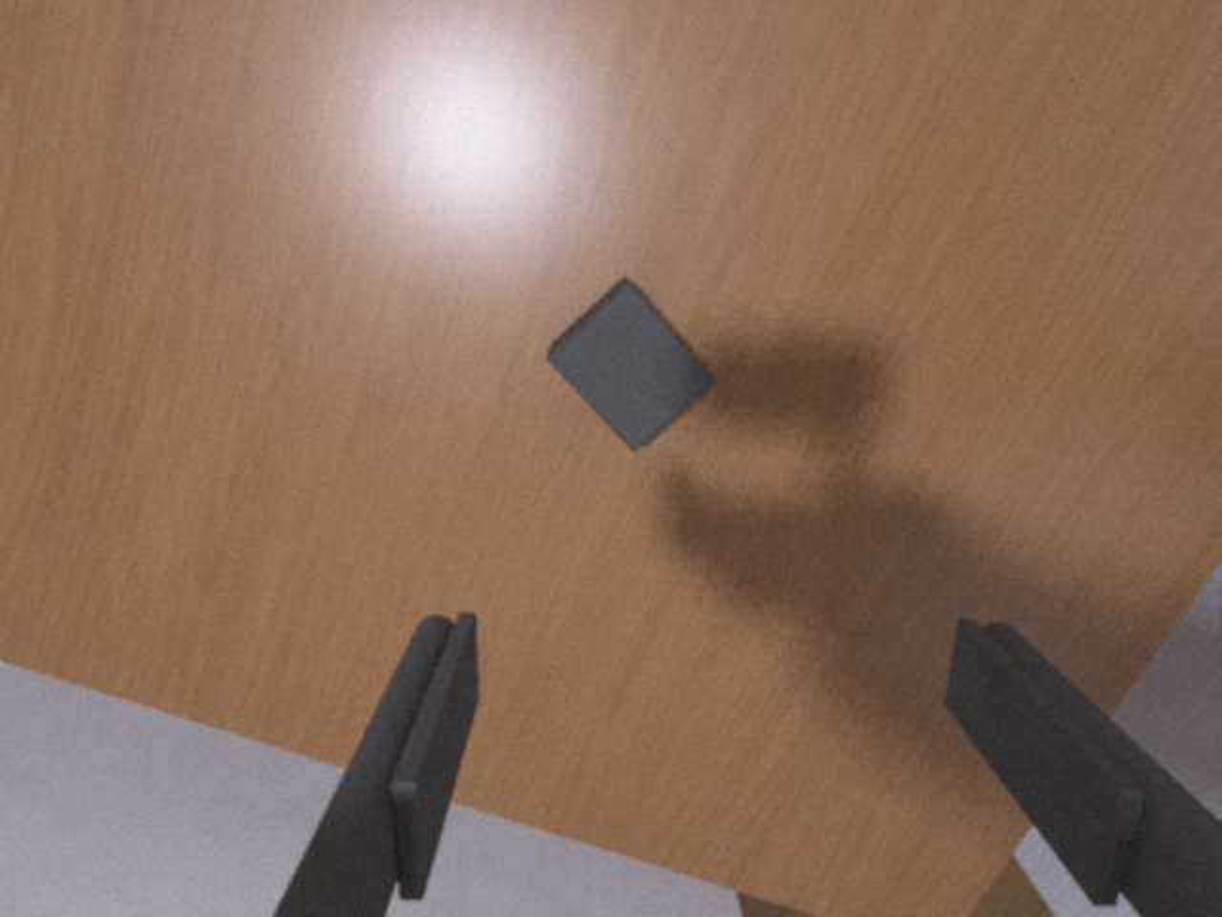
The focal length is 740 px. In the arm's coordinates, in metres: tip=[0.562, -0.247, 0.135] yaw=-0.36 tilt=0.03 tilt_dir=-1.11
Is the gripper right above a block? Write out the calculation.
Block: pixel (629, 365)
Going straight down, the gripper lands at: (626, 361)
Gap right in the picture ≈ 0.002 m
Gap up in the picture ≈ -0.002 m
Picture right, in the arm's axes = (cos(yaw), sin(yaw)) = (cos(-0.36), sin(-0.36)) = (0.936, -0.352)
Picture up, in the arm's axes = (-sin(yaw), cos(yaw)) = (0.352, 0.936)
Move = gap right × picture right + gap up × picture up = 0.002 × (0.936, -0.352) + (-0.002) × (0.352, 0.936) = (0.001, -0.003) m
Goal = tip + move = (0.562, -0.247) + (0.001, -0.003) = (0.563, -0.250) m
Length of the move = √(0.001² + (-0.003)²) = 0.003 m
Lined up (within 0.02 m)? 0.003 < 0.02, so yes
